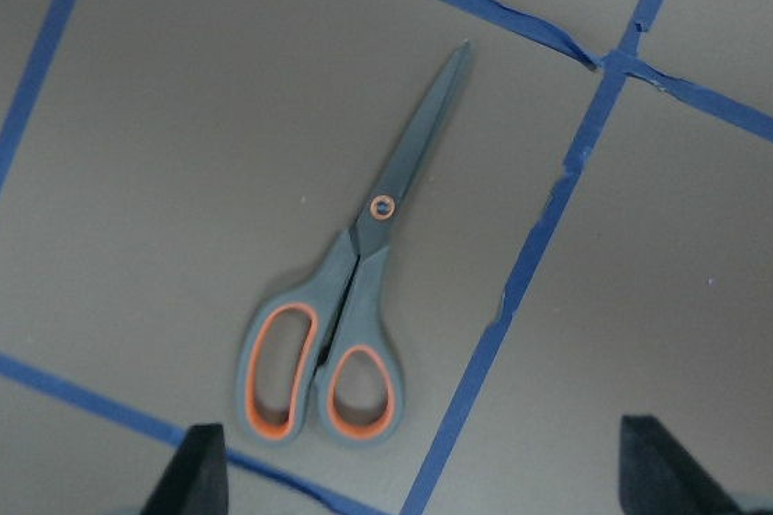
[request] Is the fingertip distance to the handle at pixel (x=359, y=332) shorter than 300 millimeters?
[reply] Yes
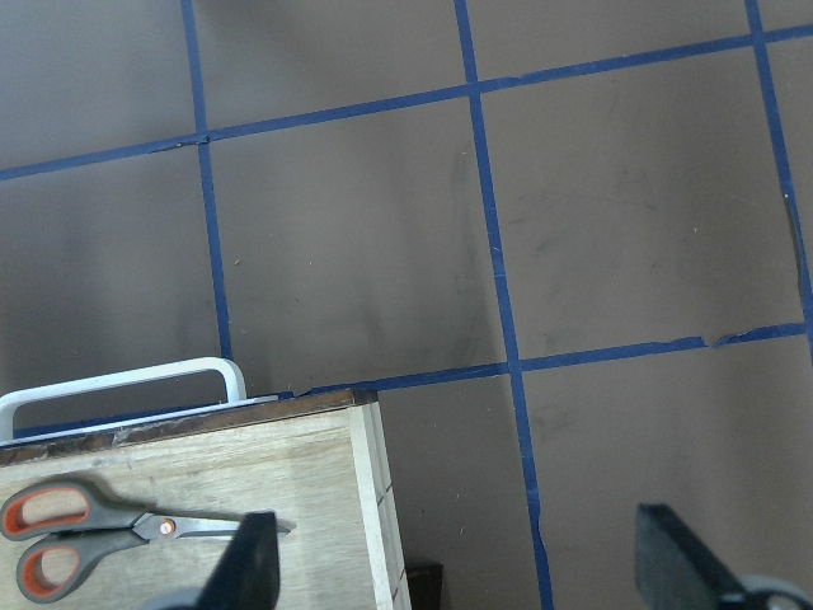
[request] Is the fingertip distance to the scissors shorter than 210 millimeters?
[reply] No
